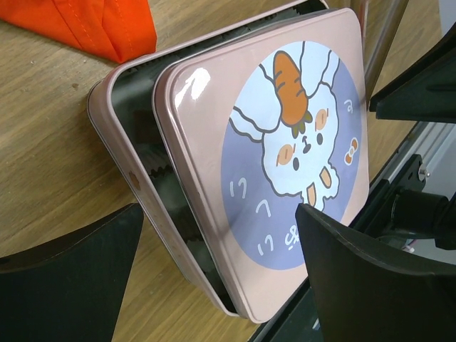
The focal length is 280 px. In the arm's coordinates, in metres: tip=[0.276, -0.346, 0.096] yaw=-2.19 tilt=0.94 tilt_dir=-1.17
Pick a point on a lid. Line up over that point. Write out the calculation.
Lid: pixel (285, 149)
Where the gripper would land: (212, 207)
Offset right in the image ≈ 0.058 m
Offset up in the image ≈ 0.030 m
Image right, in the arm's axes = (cos(yaw), sin(yaw)) = (cos(-2.19), sin(-2.19)) = (-0.580, -0.814)
Image up, in the arm's axes = (-sin(yaw), cos(yaw)) = (0.814, -0.580)
Move = offset right × image right + offset up × image up = 0.058 × (-0.580, -0.814) + 0.030 × (0.814, -0.580) = (-0.009, -0.065) m
Goal = tip + move = (0.276, -0.346) + (-0.009, -0.065) = (0.267, -0.411) m
Distance to move = √((-0.009)² + (-0.065)²) = 0.066 m
Already lined up (within 0.02 m)? 0.066 ≥ 0.02, so no
